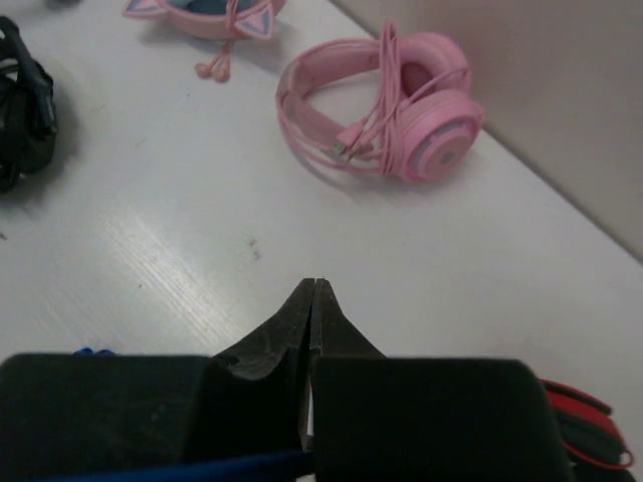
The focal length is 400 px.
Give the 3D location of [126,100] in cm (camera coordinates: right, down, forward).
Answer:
(-23.2, -15.6, 44.4)

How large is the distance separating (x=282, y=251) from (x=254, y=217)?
1.89 inches

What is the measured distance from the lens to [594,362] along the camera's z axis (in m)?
0.414

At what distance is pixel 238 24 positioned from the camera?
1.434 ft

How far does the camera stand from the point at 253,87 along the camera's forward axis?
0.471 meters

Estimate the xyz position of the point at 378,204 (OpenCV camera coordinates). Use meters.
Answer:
(0.054, -0.038, 0.443)

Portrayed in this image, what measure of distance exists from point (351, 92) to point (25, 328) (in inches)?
16.59

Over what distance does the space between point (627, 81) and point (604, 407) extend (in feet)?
0.919

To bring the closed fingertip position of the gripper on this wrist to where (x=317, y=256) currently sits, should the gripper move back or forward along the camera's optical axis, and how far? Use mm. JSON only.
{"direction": "forward", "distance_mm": 265}

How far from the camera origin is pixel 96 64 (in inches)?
17.87

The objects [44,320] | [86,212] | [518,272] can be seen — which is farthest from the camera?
[518,272]

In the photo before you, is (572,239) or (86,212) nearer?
(86,212)

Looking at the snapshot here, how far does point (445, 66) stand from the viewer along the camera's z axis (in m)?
0.387

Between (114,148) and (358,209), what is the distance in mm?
274

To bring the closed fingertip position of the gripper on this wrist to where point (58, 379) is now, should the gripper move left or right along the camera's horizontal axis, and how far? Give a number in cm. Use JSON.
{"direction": "left", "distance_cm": 1.7}

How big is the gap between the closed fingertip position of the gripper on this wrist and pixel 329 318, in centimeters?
4.7

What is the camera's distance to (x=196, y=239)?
1.322 ft

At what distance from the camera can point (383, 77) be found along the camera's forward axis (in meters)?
0.396

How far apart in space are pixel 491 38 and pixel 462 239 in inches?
8.36

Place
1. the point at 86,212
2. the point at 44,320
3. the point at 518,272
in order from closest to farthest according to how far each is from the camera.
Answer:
the point at 44,320 → the point at 86,212 → the point at 518,272

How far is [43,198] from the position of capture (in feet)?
1.300

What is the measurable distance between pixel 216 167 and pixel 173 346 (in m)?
0.192

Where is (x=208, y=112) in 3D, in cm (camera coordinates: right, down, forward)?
(-14.0, -14.4, 45.2)

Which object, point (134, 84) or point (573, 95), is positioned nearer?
point (573, 95)

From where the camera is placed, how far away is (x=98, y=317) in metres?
0.367

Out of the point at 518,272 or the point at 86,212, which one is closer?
the point at 86,212

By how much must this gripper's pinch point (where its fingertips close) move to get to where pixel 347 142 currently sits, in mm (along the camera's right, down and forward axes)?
(22, -111, 230)
